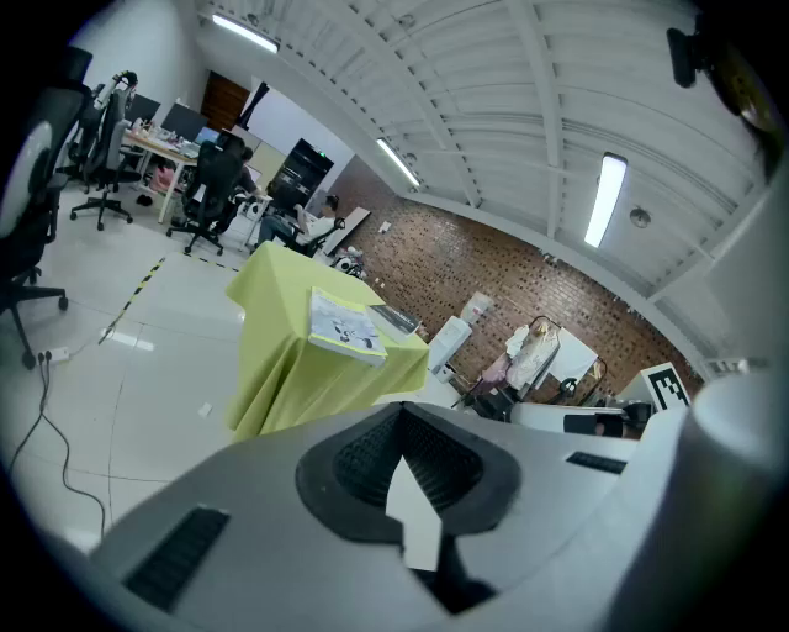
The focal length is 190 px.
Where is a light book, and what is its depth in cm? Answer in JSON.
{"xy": [347, 327], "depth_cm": 46.2}
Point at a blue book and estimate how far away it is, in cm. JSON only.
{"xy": [395, 320], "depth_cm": 71.5}
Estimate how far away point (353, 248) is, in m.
4.626
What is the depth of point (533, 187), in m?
1.941
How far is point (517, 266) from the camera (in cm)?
252.8
